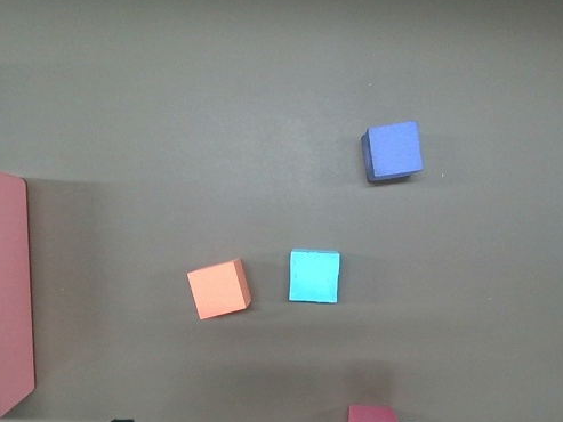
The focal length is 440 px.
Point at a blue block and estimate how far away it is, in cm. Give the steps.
Position in the image: (313, 268)
Edge pixels: (312, 302), (315, 251)
Apparent span = sqrt((315 - 312)^2 + (302 - 251)^2) = 51 px
True span: about 6.3 cm
Depth = focal length * true span / apparent span = 440 * 6.3 / 51 = 54.4 cm
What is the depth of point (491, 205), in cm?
58.7
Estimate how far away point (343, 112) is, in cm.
57.8
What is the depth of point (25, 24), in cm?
57.5
